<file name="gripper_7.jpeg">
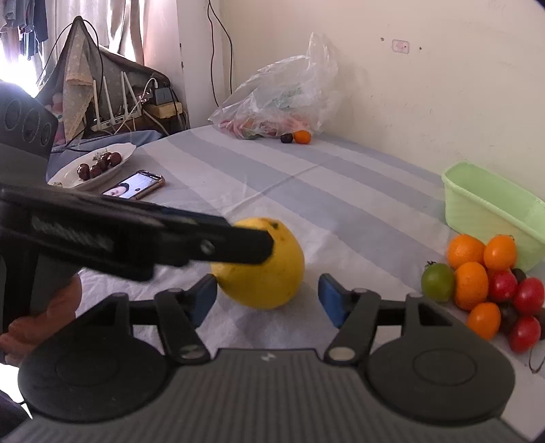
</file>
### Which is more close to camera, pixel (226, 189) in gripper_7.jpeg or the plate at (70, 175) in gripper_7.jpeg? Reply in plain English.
When pixel (226, 189) in gripper_7.jpeg and the plate at (70, 175) in gripper_7.jpeg are compared by distance to the camera, the closer is pixel (226, 189) in gripper_7.jpeg.

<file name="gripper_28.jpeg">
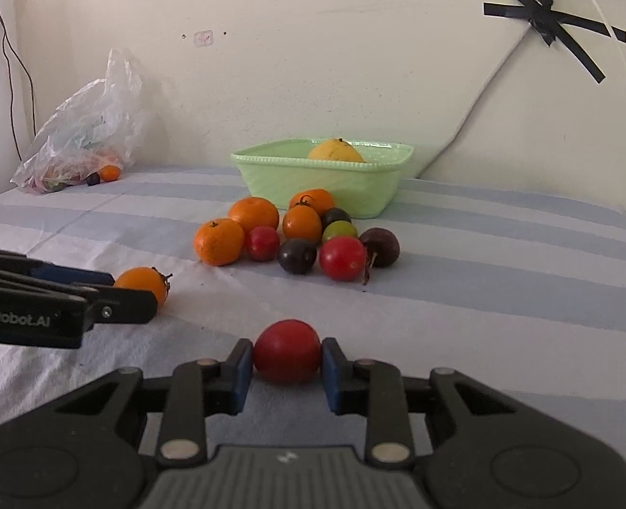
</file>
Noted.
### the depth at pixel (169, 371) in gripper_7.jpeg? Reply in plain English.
The range from the camera to pixel (169, 371) in gripper_7.jpeg is 4.7 centimetres.

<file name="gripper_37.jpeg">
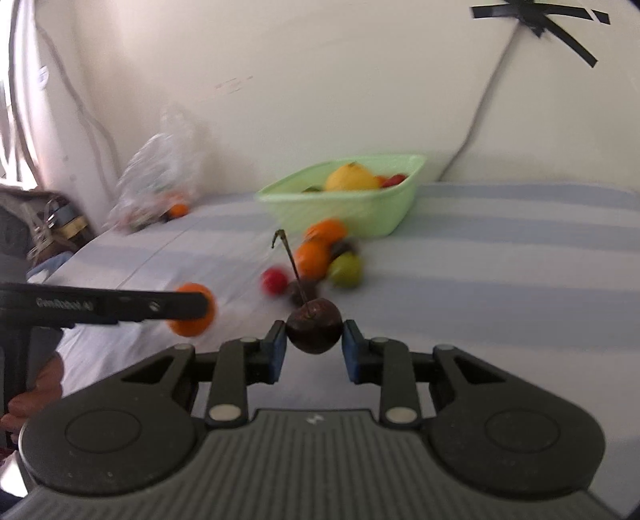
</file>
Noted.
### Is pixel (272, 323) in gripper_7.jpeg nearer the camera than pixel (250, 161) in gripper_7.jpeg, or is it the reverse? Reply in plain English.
Between pixel (250, 161) in gripper_7.jpeg and pixel (272, 323) in gripper_7.jpeg, the nearer to the camera turns out to be pixel (272, 323) in gripper_7.jpeg.

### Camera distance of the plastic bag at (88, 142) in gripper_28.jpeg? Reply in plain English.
The z-distance from the camera to the plastic bag at (88, 142) in gripper_28.jpeg is 47.5 centimetres.

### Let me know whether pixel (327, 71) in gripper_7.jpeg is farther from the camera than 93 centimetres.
no

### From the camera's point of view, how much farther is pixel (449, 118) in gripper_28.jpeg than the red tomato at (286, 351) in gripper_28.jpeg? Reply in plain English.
Behind the red tomato at (286, 351) in gripper_28.jpeg, at a greater camera distance, sits pixel (449, 118) in gripper_28.jpeg, by 29.1 centimetres.

